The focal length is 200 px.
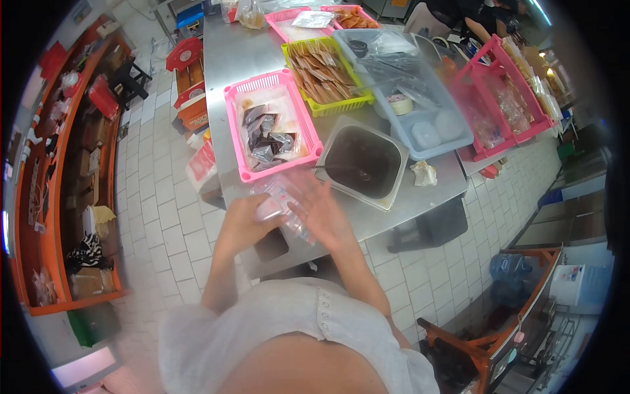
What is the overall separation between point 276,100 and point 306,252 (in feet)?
1.384

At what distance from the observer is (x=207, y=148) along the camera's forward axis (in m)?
0.678

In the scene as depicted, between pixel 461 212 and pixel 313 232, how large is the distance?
2.955ft

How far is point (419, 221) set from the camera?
2.965 ft

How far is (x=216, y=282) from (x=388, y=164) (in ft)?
1.413

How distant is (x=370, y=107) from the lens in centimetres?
53.3

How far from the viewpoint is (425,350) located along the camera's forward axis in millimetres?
1069

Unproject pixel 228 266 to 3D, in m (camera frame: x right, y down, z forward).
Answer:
(-0.120, 0.091, 0.265)

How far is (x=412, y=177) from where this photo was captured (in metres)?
0.507

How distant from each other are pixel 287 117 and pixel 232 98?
16.9 centimetres

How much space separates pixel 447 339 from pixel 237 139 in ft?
4.615

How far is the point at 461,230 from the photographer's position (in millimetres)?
812

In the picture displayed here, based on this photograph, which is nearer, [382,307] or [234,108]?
[382,307]

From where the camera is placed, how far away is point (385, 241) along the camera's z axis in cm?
126.0

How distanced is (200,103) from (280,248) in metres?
0.672

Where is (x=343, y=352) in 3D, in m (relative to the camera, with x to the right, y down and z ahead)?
(0.035, 0.162, 0.175)

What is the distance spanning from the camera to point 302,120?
49.8cm

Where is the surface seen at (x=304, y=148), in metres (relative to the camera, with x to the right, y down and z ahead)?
(-0.016, -0.137, 0.490)

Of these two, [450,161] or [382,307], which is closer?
[382,307]

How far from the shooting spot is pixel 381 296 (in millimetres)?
355
